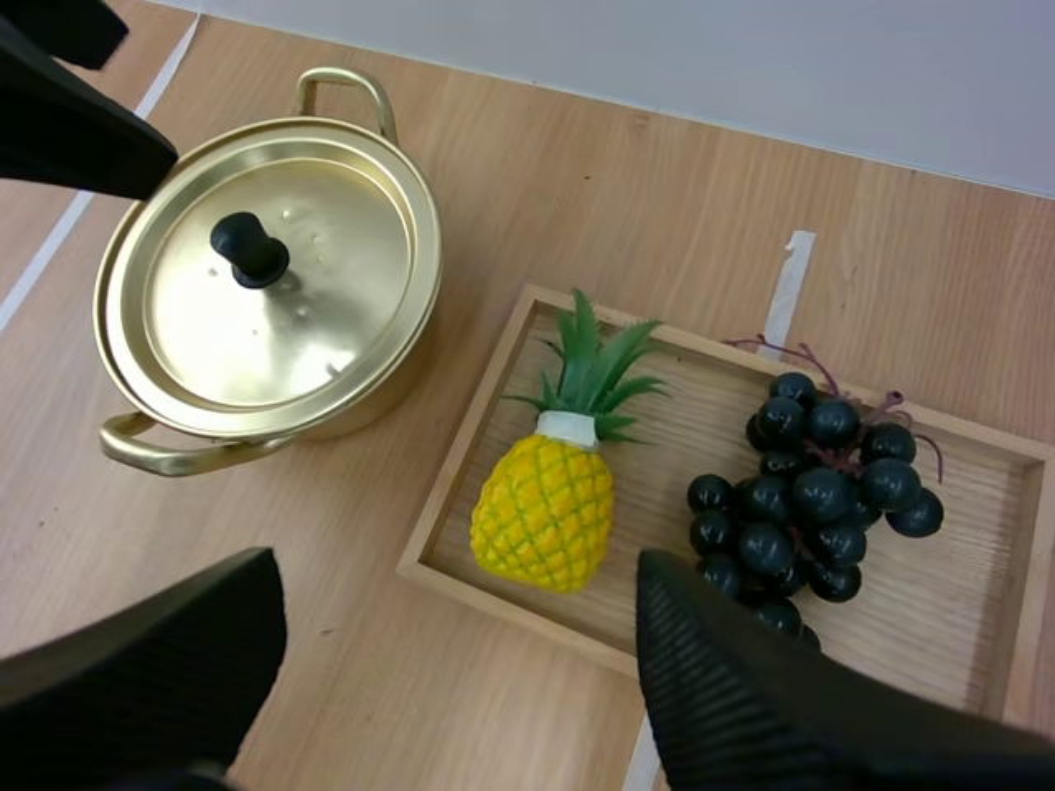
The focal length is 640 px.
- If I drag the lid straight away from the pineapple, which way does it move in the image, right or left?
a. left b. right
- a.
- If paint floods the photo upward from the bottom, does the lid stay clear of it longer than the pineapple?
a. yes b. no
- a.
- After rotating the image 360 degrees, does the lid appear to the left of the pineapple?
a. yes b. no
- a.
- Suppose a haze effect is added that grows stronger toward the bottom of the picture; which of the pineapple or the lid looks hazier?
a. the pineapple b. the lid
- a.
